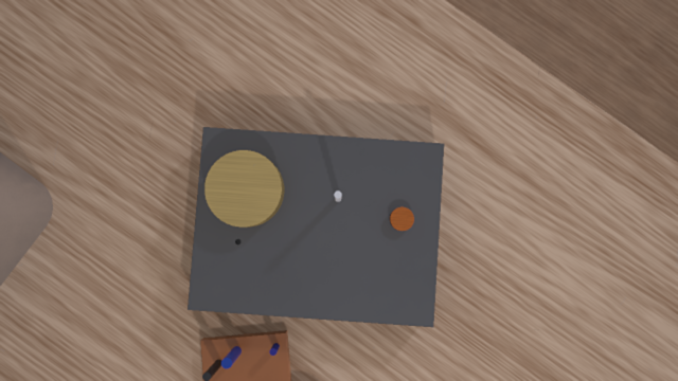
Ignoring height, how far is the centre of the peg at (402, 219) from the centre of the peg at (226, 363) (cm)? 15.5 cm
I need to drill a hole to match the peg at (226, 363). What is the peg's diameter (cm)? 0.7 cm
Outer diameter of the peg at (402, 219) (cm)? 1.7 cm
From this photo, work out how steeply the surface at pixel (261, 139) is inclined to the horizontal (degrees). 0 deg
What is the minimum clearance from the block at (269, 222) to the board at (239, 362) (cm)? 1.6 cm
